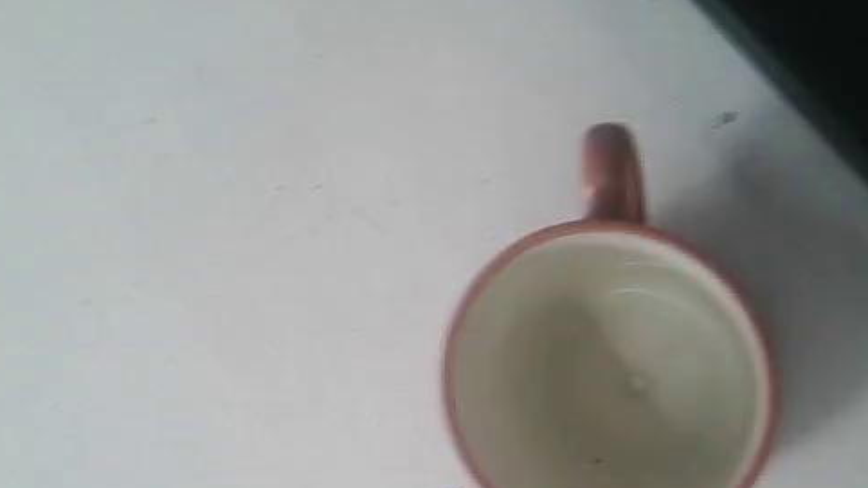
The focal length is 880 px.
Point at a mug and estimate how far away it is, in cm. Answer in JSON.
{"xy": [609, 379], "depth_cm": 26.3}
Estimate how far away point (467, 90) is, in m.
0.322
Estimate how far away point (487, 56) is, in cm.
32.1
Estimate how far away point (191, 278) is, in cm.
34.7
